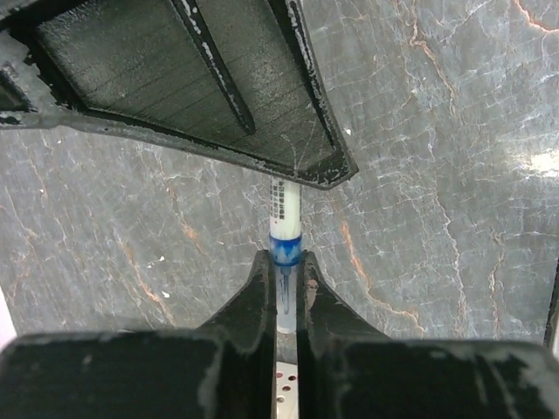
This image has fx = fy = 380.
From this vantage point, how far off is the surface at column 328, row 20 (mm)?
286 millimetres.
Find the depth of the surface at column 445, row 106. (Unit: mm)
273 millimetres.
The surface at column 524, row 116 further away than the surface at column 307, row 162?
Yes.
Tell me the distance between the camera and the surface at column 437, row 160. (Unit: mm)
286 millimetres.
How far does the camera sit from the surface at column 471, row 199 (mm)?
285 millimetres.
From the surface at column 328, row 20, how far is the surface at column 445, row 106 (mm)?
109 millimetres.
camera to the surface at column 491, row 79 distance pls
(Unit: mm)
256 millimetres.
